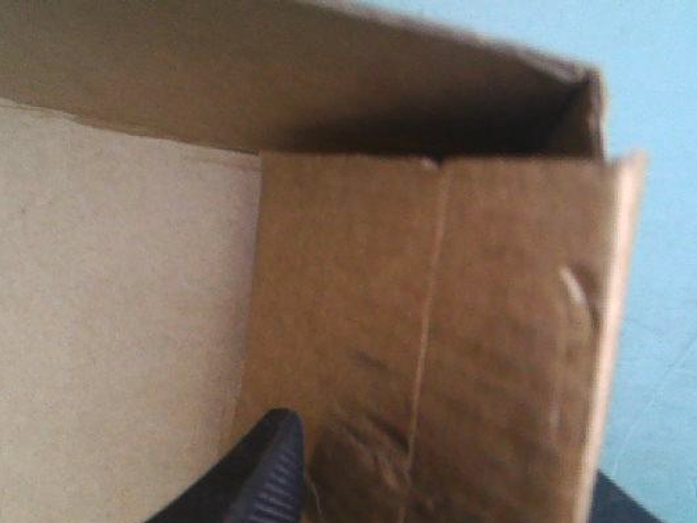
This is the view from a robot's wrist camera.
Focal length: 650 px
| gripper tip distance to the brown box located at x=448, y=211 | 5.1 centimetres. |
